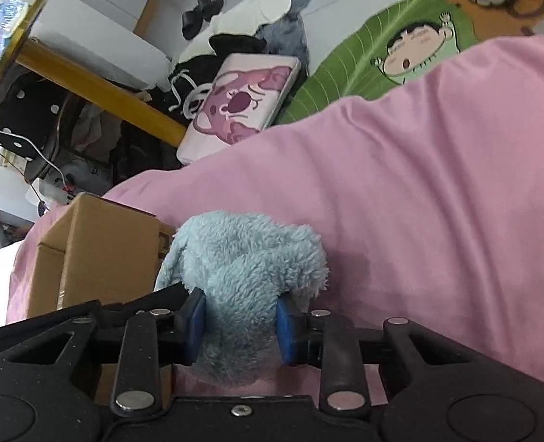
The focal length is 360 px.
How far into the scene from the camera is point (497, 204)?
149mm

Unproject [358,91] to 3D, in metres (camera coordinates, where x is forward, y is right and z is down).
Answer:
(0.829, 0.217, -0.315)

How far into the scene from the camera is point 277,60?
0.95 meters

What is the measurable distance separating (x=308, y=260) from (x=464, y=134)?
113mm

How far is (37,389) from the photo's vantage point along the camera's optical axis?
51 mm

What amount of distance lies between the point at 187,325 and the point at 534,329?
0.462 feet

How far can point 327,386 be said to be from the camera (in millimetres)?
64

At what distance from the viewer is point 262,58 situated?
0.99 metres

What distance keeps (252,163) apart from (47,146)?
3.909ft

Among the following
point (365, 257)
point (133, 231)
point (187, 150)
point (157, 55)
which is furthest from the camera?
point (157, 55)

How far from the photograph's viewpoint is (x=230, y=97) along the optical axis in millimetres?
984

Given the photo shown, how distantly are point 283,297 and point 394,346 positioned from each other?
0.05 metres

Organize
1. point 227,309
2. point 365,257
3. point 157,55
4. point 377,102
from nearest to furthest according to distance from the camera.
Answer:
point 227,309
point 365,257
point 377,102
point 157,55

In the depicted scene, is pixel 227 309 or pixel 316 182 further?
pixel 316 182

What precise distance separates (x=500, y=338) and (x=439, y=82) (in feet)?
0.49

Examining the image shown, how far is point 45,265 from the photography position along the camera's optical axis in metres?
0.34

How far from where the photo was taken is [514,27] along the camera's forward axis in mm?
581

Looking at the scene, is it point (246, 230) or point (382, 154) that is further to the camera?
point (382, 154)

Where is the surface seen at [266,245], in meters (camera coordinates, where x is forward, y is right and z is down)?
(0.145, -0.002, 0.010)

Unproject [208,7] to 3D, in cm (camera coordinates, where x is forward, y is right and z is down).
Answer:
(148.1, -28.4, -101.8)

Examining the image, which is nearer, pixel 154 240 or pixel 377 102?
pixel 377 102

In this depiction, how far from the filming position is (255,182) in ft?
0.90

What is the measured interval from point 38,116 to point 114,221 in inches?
46.87
